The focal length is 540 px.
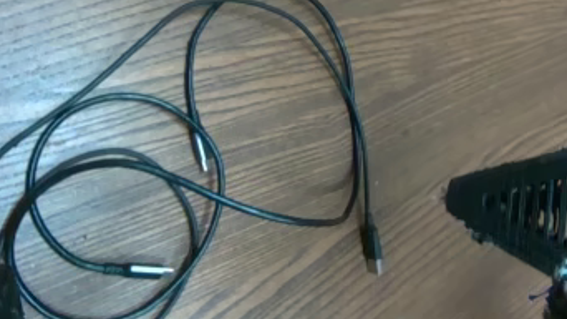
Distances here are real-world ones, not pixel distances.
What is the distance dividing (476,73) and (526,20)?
4.53 inches

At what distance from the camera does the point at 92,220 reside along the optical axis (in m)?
0.345

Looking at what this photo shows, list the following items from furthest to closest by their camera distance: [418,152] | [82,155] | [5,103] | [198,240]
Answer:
[418,152], [198,240], [82,155], [5,103]

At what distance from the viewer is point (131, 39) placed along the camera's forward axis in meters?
0.362

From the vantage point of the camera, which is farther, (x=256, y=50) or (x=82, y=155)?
(x=256, y=50)

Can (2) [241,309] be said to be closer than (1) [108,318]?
No

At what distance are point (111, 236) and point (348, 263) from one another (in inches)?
7.50

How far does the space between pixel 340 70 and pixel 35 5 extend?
9.37 inches

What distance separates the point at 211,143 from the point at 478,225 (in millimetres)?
214

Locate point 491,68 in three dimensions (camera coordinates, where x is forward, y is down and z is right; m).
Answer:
(0.552, -0.094, 0.217)

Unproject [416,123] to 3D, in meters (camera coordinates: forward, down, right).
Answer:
(0.493, -0.033, 0.122)

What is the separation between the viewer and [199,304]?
37.8 centimetres

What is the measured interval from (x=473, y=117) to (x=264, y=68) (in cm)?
23.8

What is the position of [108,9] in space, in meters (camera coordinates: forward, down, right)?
(0.355, -0.101, -0.118)

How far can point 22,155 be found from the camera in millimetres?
326

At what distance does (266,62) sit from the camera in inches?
16.34

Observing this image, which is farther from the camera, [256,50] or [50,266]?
[256,50]

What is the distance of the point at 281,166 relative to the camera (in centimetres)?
41.7

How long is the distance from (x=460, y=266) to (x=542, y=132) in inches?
7.69

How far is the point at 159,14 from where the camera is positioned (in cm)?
37.3

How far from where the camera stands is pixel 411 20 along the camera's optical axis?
499mm

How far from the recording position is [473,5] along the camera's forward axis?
1.791 feet

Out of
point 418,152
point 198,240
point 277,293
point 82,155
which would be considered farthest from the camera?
point 418,152
